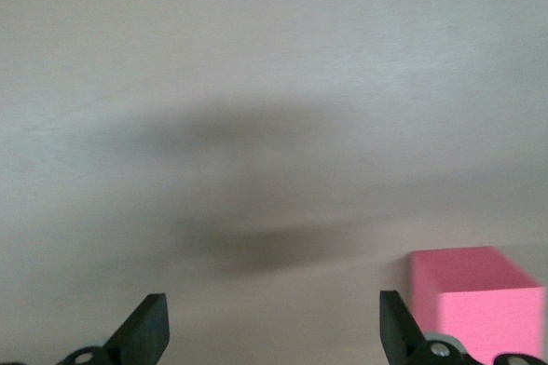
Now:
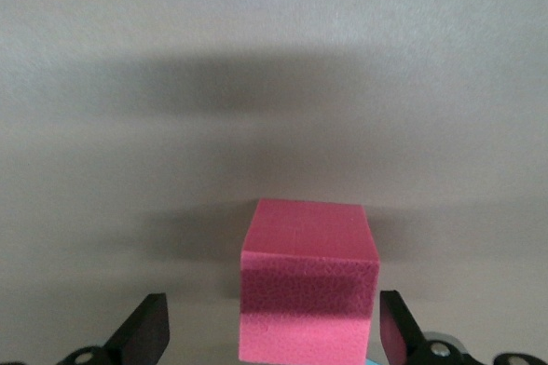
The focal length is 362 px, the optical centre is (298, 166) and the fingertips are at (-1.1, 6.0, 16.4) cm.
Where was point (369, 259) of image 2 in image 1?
[536, 286]
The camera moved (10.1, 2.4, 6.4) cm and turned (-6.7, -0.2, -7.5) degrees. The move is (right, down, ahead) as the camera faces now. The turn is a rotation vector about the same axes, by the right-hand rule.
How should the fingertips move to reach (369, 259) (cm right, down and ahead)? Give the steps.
In image 1: (536, 286)
Lens distortion: small
With the camera's turn undone = (536, 286) rotated by (6.7, 0.2, 7.5) degrees = (515, 270)
Shift in x = 515 − 369 = 146 px
Pixels from centre = 515 − 298 = 217 px
Depth = (focal length × move right − pixels from centre × move ahead) ÷ shift = (362 × 10.1 − 217 × 6.4) ÷ 146 = (3656.2 − 1388.8) ÷ 146 = 2267.4 ÷ 146 = 15.5 cm
Right of the camera = (x − centre x) × depth ÷ focal length = (369 − 298) × 15.5 ÷ 362 = 3.0 cm
Down from the camera = (y − centre y) × depth ÷ focal length = (259 − 166) × 15.5 ÷ 362 = 4.0 cm
From the fingertips = (right, down, depth) − fingertips = (3.0, 4.0, 15.5) − (-1.1, 6.0, 16.4) = (4.1, -2.0, -0.9) cm
If I closed now, would that point be between the fingertips? no
